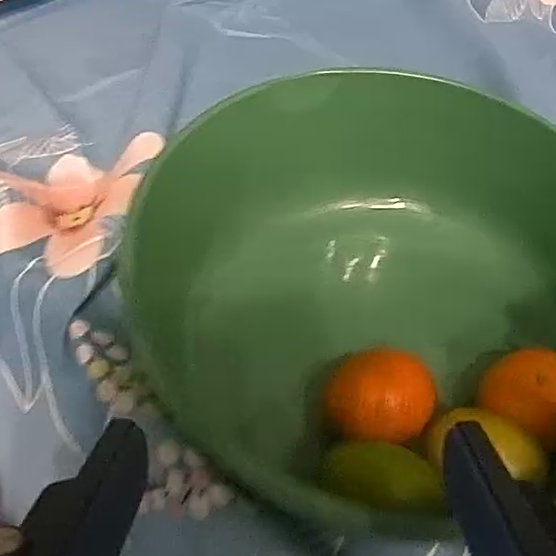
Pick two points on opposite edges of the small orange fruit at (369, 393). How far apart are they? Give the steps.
True span: about 4.1 cm
Endpoints: (324, 391), (436, 398)
Span in pixels = sqrt((436 - 324)^2 + (398 - 391)^2) = 112 px
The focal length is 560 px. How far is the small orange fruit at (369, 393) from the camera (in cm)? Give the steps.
Depth = focal length * true span / span in pixels = 560 * 4.1 / 112 = 20.5 cm
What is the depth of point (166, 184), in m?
0.20
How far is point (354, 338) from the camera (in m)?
0.25
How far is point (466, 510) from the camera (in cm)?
9.5
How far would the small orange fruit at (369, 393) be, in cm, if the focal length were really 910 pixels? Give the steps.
Depth = focal length * true span / span in pixels = 910 * 4.1 / 112 = 33.3 cm
